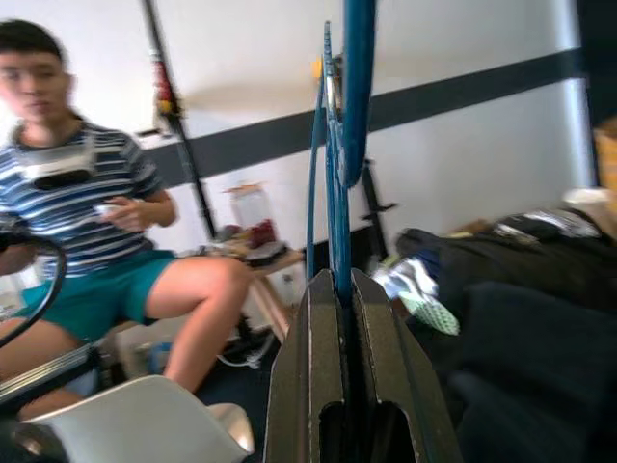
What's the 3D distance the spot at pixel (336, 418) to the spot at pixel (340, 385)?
About 0.5cm

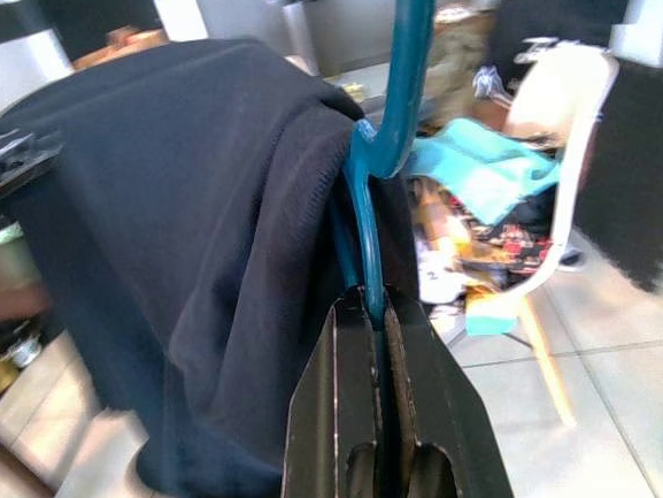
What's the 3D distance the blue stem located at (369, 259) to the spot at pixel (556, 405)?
About 114.0cm

